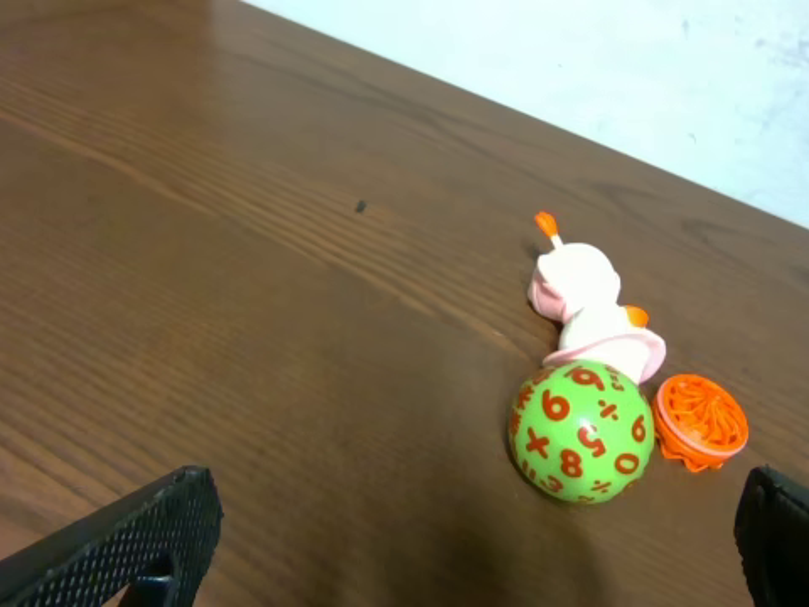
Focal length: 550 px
**Is the gripper situated to the left of the green ball at (578,407)?**
yes

**Horizontal position check: is the green ball at (578,407) right or left of the orange disc at (703,427) in the image?**
left

**Considering only straight-line distance, is the pink-and-white duck-like toy at (575,284) within 11 cm of the gripper's fingertips?**
no

**To land on the green ball at (578,407), should the pink-and-white duck-like toy at (575,284) move up or down on screen?**
down

**The orange disc at (703,427) stays where it is. Does the pink-and-white duck-like toy at (575,284) need to move up or down in the image to get there?**
down

**Is it true that advancing the gripper 9 cm would make its fingertips undershoot the orange disc at (703,427)?**
yes

